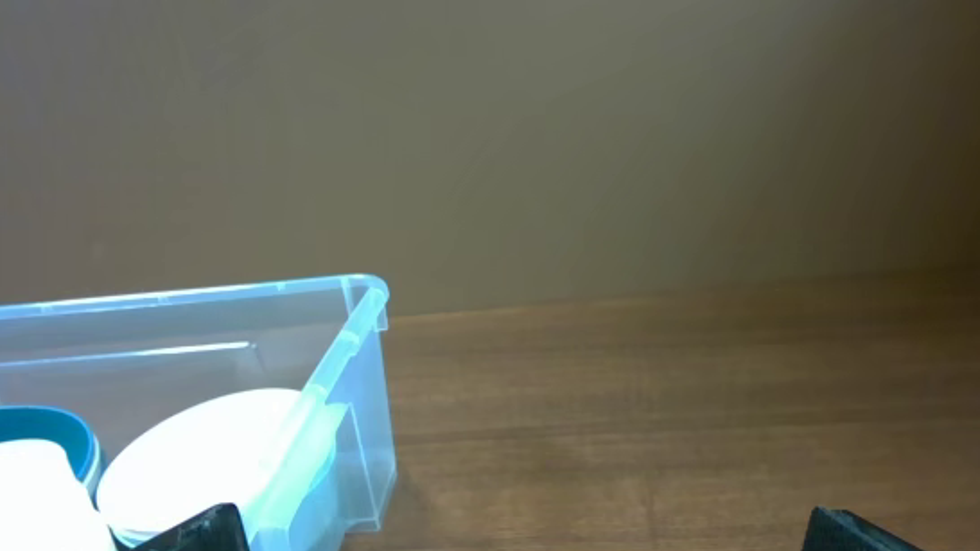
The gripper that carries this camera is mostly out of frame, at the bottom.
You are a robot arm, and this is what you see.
Along the tool axis, the container at pixel x=121, y=359 sits beyond the tool tip by 26.9 centimeters.
From the fingertips, the distance to the blue bowl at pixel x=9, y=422 comes to 43.8 centimeters.
With respect to the gripper tips, the lateral displacement of the container at pixel x=121, y=359 is 28.5 centimeters left.
